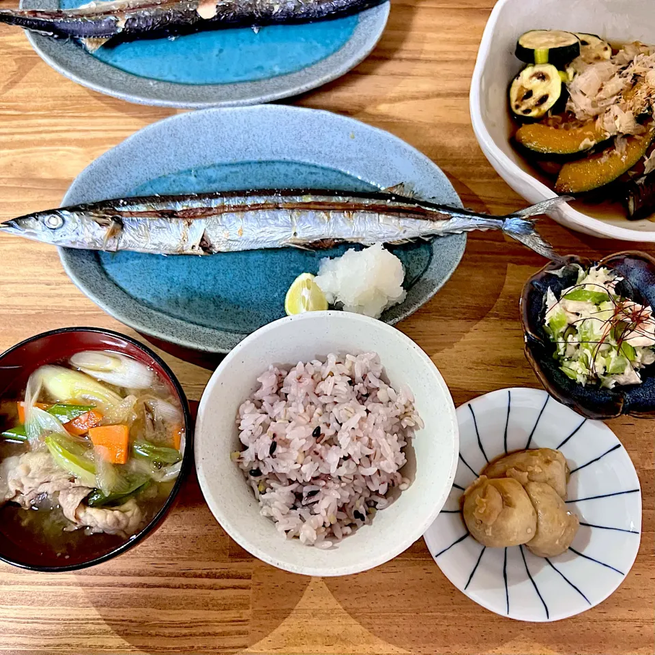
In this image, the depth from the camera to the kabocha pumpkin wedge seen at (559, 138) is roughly 42.4 centimeters.
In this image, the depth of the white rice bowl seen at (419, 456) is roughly 35.3 centimeters.
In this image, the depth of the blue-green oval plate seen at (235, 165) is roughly 46.2 centimeters.
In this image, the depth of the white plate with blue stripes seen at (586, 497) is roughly 38.9 centimeters.
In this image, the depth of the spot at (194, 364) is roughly 42.0 centimeters.
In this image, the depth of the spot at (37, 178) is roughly 46.0 centimeters.
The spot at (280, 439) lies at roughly 34.8 centimeters from the camera.
